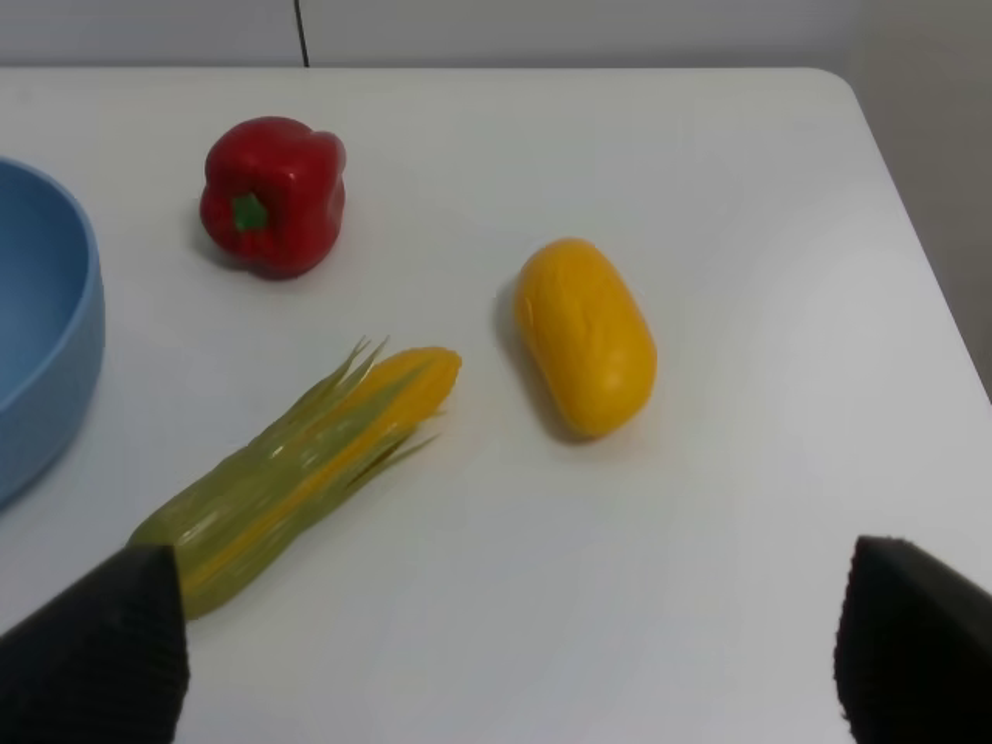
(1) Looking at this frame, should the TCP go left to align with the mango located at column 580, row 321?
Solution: No
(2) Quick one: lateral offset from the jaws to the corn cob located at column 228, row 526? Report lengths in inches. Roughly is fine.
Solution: left: 4
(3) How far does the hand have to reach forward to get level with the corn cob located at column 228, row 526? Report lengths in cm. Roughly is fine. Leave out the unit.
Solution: 25
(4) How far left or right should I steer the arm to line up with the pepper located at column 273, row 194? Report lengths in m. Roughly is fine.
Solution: left: 0.11
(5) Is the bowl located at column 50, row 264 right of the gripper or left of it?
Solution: left
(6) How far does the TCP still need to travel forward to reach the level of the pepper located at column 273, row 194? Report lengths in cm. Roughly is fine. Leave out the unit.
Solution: 40
